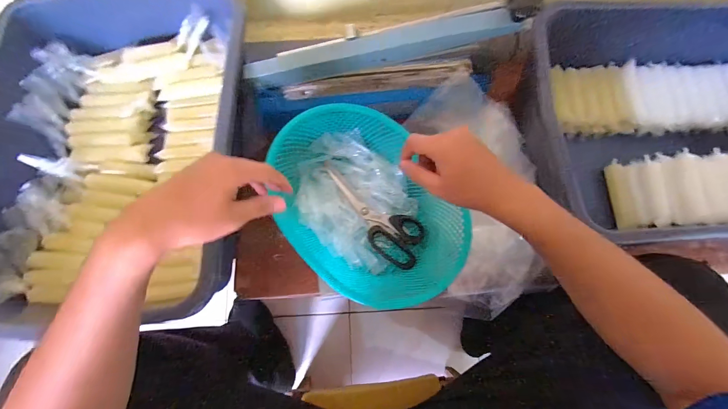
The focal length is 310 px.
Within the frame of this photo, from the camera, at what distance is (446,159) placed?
1.031 feet

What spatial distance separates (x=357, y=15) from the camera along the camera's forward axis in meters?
0.58

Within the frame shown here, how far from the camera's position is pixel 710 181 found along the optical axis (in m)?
0.48

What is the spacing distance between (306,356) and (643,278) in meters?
0.67

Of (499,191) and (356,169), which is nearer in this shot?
(499,191)

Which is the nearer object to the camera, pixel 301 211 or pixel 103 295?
pixel 103 295

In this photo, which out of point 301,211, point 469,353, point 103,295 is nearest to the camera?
point 103,295

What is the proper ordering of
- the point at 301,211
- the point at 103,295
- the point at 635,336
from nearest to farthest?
the point at 103,295
the point at 635,336
the point at 301,211

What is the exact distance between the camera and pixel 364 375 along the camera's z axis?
72.3cm

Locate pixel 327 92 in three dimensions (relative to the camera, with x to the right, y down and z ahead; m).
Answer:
(-0.061, -0.189, 0.519)

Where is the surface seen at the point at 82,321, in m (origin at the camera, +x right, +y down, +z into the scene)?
(-0.210, 0.087, 0.229)

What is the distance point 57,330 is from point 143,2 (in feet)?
1.91

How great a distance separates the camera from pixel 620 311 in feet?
0.98

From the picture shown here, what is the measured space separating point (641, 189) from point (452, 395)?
1.504 feet

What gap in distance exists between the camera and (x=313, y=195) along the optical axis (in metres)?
0.50

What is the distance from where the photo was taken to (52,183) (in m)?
0.49

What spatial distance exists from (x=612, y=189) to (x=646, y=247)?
0.11 metres

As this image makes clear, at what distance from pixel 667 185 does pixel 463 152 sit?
43.6cm

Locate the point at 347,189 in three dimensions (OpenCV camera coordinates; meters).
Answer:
(-0.027, -0.025, 0.515)

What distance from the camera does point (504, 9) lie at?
15.73 inches

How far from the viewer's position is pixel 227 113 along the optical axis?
411 mm

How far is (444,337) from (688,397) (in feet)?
1.61

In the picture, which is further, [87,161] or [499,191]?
[87,161]
